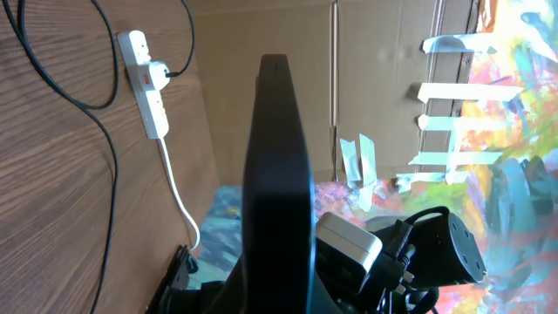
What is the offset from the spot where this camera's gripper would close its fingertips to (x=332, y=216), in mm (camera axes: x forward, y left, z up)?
(92, -36, -5)

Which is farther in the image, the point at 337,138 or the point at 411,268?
the point at 337,138

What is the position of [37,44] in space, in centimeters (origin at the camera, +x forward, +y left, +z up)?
(34.3, 29.5, 13.8)

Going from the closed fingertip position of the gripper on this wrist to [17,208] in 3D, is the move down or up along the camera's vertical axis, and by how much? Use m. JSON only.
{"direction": "down", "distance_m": 0.022}

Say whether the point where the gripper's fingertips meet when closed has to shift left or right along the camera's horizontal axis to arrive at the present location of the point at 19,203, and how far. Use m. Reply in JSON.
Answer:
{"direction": "left", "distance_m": 0.285}

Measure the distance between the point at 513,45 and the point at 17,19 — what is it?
118.5cm

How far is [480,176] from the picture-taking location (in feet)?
3.47

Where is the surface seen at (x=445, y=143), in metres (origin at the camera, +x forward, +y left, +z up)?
(1.001, -0.591, 0.050)

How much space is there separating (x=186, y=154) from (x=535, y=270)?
5.041 feet

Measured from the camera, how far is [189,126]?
81.1 cm

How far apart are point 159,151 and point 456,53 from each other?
0.90m

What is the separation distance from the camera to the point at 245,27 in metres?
0.86

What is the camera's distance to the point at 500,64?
2.937 ft

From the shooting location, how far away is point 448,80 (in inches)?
35.63

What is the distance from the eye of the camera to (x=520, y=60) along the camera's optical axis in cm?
89.5

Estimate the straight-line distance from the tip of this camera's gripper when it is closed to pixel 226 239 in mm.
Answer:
1176

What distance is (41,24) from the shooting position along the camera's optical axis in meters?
0.35

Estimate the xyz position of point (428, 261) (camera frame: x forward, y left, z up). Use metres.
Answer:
(0.230, -0.121, -0.085)

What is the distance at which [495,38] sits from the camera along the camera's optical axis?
864 mm

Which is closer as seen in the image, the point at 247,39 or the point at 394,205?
the point at 247,39

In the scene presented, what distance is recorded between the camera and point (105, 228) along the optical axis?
1.448 feet

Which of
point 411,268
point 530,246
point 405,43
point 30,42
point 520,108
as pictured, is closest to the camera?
point 411,268

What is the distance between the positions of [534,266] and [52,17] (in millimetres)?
1769

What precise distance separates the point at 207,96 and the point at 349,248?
2.856 feet

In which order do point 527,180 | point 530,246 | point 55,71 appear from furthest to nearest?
1. point 530,246
2. point 527,180
3. point 55,71

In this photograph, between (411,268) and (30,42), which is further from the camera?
(30,42)

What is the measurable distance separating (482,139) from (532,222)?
0.47 m
